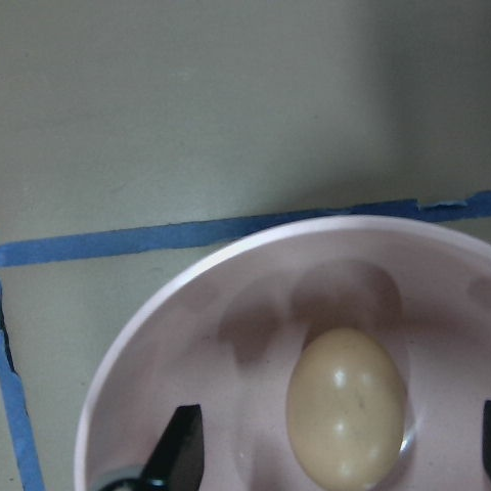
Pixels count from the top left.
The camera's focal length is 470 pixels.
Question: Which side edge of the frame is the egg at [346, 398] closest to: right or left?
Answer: Right

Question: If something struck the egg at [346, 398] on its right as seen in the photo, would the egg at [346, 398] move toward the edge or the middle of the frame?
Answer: The middle

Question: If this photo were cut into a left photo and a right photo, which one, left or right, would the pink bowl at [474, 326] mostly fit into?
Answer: Right

